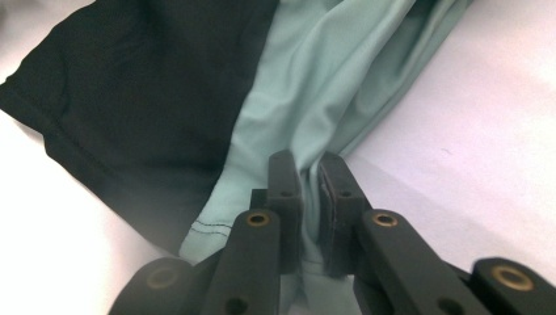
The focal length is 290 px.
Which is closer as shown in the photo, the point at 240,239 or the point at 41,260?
the point at 240,239

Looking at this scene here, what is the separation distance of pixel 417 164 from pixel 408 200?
0.050ft

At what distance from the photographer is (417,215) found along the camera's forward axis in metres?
0.105

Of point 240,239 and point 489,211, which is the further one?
point 489,211

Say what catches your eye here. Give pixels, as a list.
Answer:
- mint green fabric (328,79)

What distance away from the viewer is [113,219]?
0.110 metres

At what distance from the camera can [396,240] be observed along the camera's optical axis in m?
0.060

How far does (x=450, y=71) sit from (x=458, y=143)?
0.036 meters

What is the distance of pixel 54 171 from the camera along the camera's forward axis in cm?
13.2

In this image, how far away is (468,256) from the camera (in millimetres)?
98

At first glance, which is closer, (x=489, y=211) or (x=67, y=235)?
(x=489, y=211)

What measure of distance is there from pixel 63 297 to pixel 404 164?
147mm

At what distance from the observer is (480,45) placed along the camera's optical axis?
129 millimetres

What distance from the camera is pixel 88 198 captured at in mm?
119

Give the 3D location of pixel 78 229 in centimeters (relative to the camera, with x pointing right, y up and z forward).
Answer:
(-8.8, -3.2, 12.4)

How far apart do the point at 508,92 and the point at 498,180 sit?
0.133 ft

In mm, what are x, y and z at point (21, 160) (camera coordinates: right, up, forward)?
(-124, -2, 137)

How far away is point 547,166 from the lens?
0.106 metres
